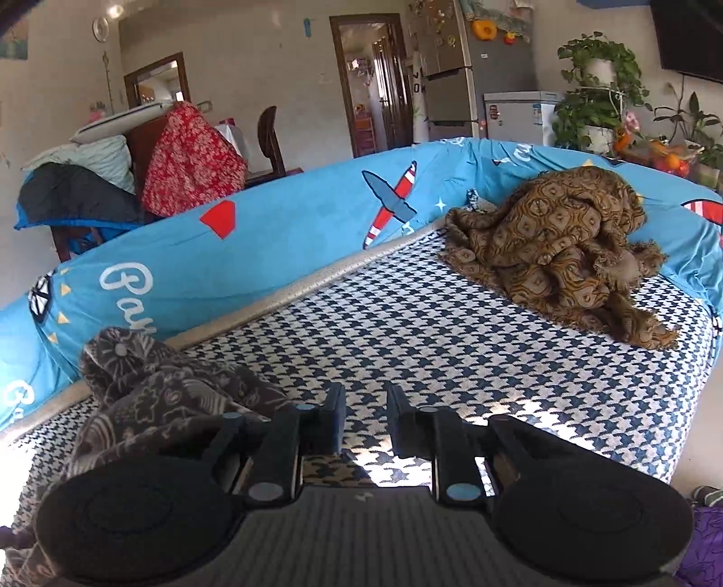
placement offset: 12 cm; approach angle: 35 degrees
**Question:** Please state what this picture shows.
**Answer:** The picture shows a robot gripper in front of a bed with crumpled patterned cloths on it, in a furnished room.

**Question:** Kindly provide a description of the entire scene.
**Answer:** A black gripper is seen in the foreground, facing a bed with a dark and white houndstooth cover and a blue, printed fabric border. A dark grey patterned cloth lies on the left and a brown patterned cloth with frayed edges lies on the right. Behind the bed are a chair, a red floral cloth, a doorway, a refrigerator and green potted plants.

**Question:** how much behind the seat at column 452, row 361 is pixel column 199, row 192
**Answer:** 695 millimeters.

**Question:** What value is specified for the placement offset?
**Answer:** 12 cm

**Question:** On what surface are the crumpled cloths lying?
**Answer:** They are lying on a bed with a houndstooth-patterned cover.

